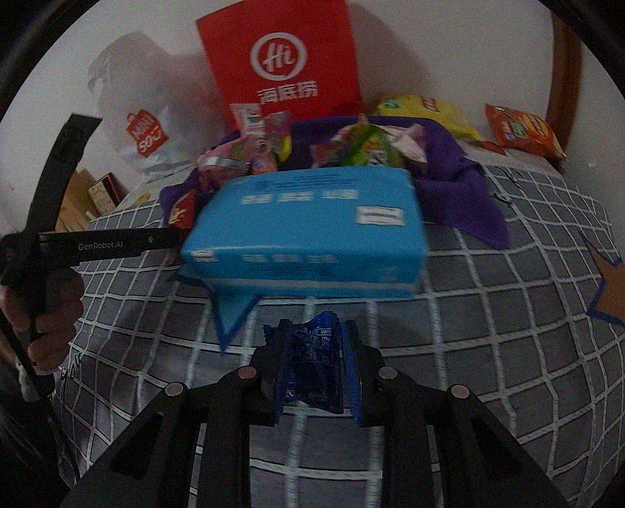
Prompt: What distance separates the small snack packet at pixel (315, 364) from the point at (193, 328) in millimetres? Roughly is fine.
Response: 119

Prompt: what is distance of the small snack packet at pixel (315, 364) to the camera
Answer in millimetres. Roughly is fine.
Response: 104

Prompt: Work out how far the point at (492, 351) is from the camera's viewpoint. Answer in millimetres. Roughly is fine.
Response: 123

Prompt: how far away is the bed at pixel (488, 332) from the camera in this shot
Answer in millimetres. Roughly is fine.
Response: 131

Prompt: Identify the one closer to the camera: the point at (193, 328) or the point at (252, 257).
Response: point at (252, 257)

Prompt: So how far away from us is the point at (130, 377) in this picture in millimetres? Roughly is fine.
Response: 140

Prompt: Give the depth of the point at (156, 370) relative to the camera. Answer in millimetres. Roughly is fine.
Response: 147

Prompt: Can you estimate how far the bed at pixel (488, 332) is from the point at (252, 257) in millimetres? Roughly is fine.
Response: 165

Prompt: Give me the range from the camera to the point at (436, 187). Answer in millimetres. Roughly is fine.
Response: 178

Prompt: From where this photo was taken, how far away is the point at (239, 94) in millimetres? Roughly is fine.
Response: 310

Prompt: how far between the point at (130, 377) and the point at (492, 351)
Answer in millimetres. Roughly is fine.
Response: 277

